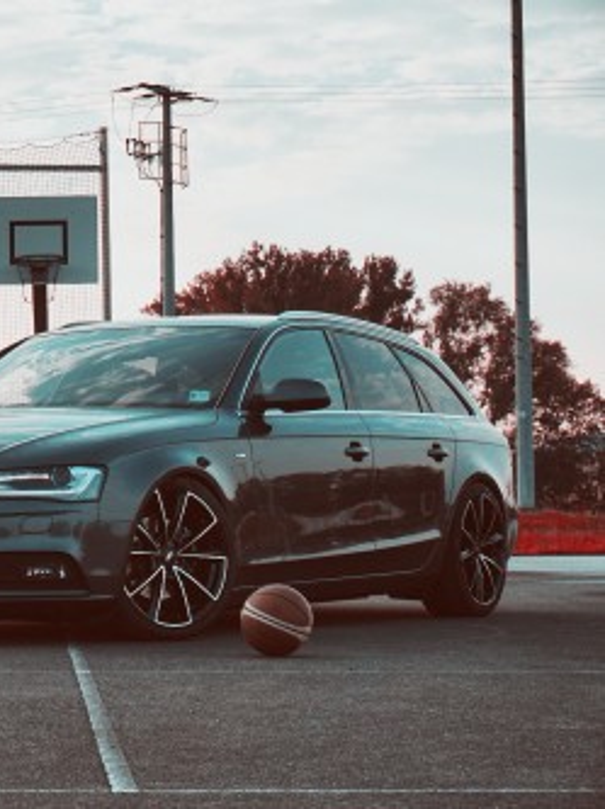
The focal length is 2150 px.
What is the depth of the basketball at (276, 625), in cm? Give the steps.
Opposite edges: (239, 620), (314, 620)
Physical size: about 29.5 cm
Size in the image = 314 - 239 = 75 px
Depth = focal length * physical size / size in the image = 2150 * 29.5 / 75 = 845.7 cm
